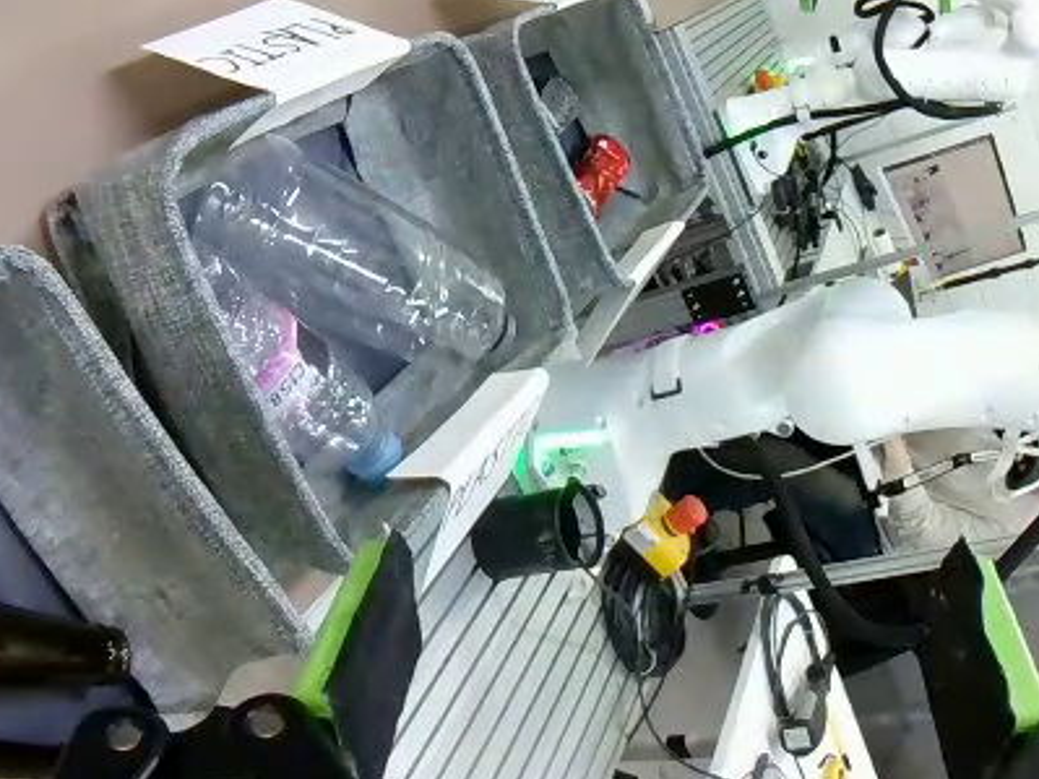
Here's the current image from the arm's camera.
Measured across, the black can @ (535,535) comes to 73mm.
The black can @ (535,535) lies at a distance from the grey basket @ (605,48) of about 472mm.
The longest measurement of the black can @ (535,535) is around 127mm.
